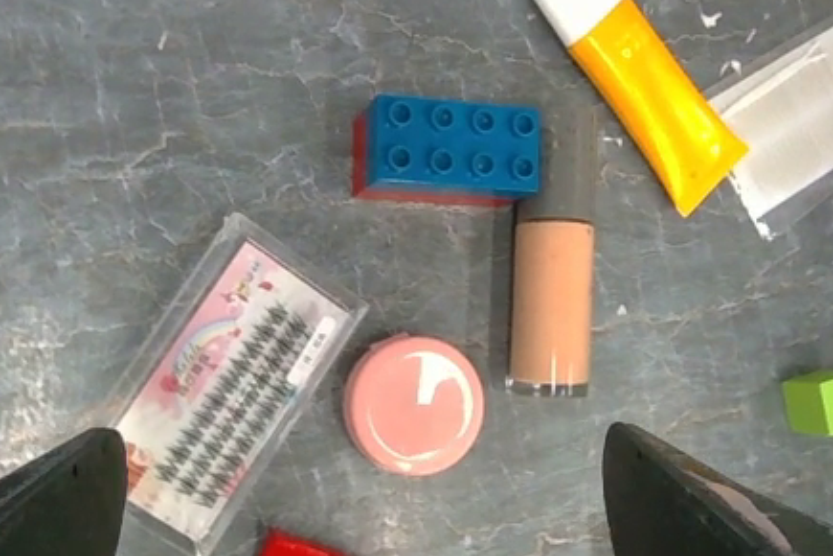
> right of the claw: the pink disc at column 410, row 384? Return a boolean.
true
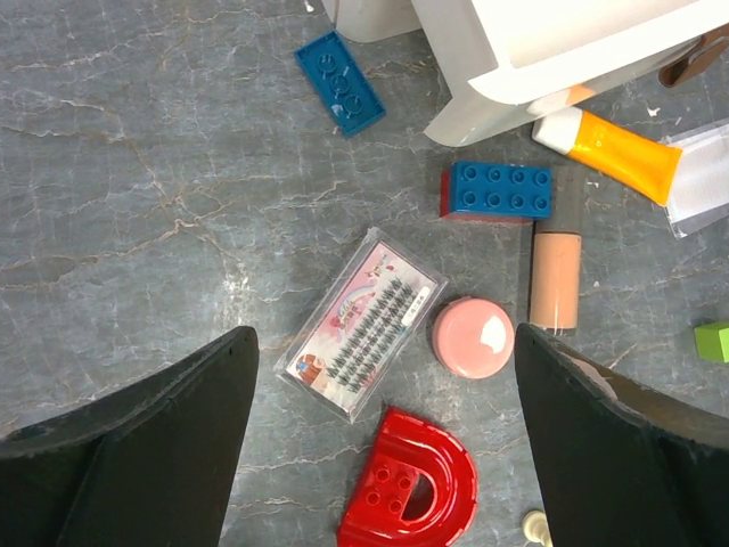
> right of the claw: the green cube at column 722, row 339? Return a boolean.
true
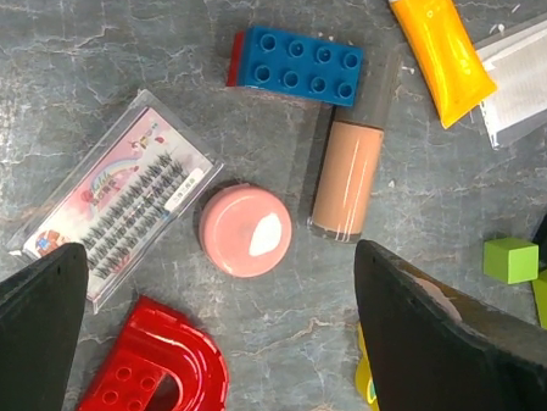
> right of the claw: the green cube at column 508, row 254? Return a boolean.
true
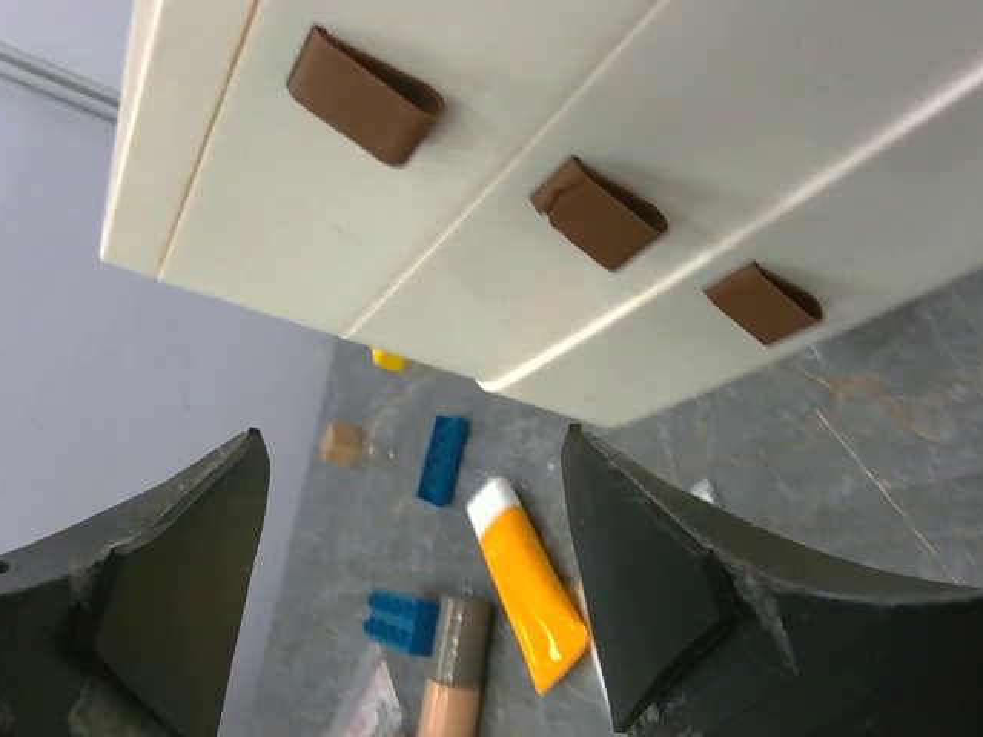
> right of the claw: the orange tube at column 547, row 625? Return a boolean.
true
